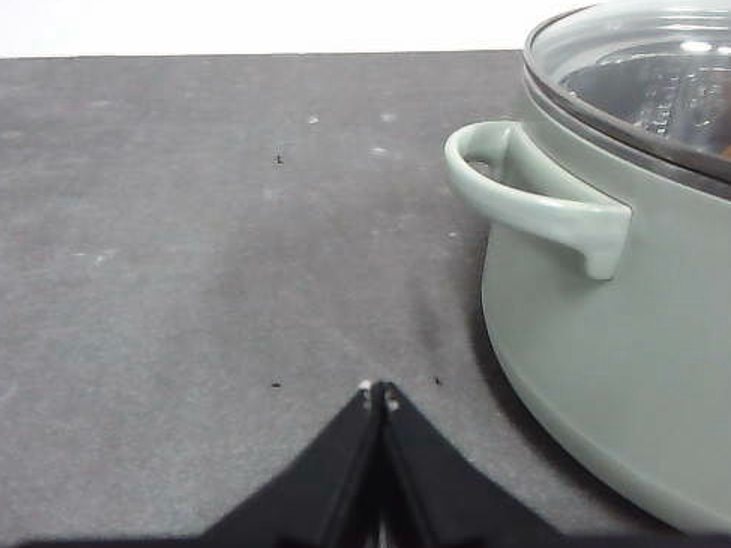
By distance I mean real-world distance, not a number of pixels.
Point (300,434) and point (53,74) sit about 54cm from each other.
Measured in 3D, the distance from point (622,419) to point (335,234) is 24cm.
Seen from the camera, of point (53,74) and point (300,434) the further one is point (53,74).
Point (622,419) has a depth from the camera of 22cm.
Straight-line distance, point (182,442) to point (98,340): 9cm.
The camera depth at point (98,340) is 34cm.
